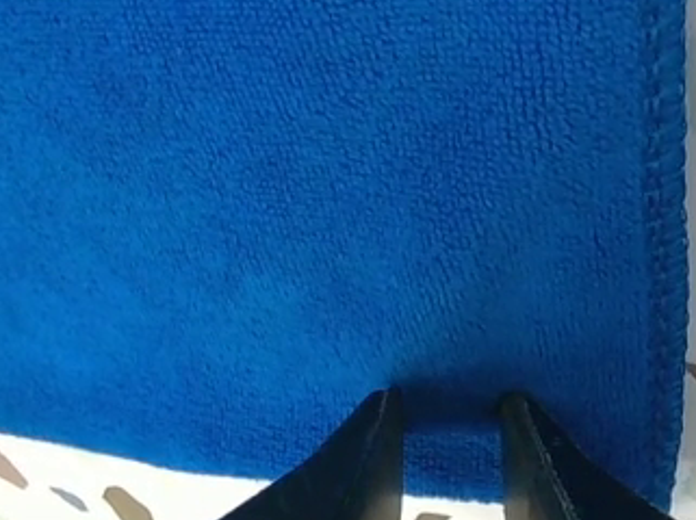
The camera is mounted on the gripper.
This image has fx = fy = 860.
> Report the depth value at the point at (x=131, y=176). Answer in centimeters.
Somewhere near 14.8 cm.
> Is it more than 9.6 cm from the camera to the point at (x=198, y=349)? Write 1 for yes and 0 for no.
1
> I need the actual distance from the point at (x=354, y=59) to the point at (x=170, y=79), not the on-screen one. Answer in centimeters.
Straight line: 3.1 cm.
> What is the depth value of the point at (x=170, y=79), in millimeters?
Maybe 133 mm.
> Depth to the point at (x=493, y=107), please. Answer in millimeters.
Roughly 113 mm.
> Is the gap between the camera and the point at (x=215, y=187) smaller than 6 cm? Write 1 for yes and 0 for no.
0
